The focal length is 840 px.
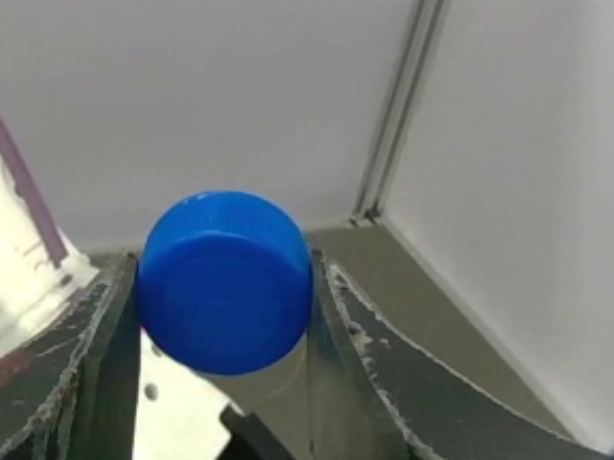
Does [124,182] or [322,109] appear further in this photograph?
[322,109]

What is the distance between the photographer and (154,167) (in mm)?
975

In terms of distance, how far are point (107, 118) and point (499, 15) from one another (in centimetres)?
45.3

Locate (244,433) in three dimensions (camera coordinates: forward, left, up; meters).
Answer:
(0.360, 0.027, -0.086)

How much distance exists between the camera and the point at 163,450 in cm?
34.2

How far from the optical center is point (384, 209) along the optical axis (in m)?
1.16

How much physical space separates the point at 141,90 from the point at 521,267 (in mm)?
464

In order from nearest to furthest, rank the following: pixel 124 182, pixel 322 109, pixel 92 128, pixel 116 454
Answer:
pixel 116 454 → pixel 92 128 → pixel 124 182 → pixel 322 109

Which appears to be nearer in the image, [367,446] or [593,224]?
[367,446]

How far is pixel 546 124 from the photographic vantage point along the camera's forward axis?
2.941ft

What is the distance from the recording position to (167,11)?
861 millimetres

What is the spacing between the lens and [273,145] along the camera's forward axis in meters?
1.04

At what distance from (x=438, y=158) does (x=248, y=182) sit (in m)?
0.24

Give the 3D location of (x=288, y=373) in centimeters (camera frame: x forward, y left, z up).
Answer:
(83.9, 1.9, -14.1)

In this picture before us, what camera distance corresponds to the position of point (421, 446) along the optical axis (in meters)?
0.07

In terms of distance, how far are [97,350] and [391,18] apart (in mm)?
954

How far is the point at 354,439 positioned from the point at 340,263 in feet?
3.06

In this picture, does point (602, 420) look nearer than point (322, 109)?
Yes

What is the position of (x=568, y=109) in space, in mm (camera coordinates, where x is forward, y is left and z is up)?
(872, -268, 125)

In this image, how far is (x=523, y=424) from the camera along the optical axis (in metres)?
0.09

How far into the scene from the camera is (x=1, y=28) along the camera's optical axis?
2.587 ft

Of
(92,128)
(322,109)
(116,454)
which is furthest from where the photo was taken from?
(322,109)

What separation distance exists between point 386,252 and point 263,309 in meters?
0.93
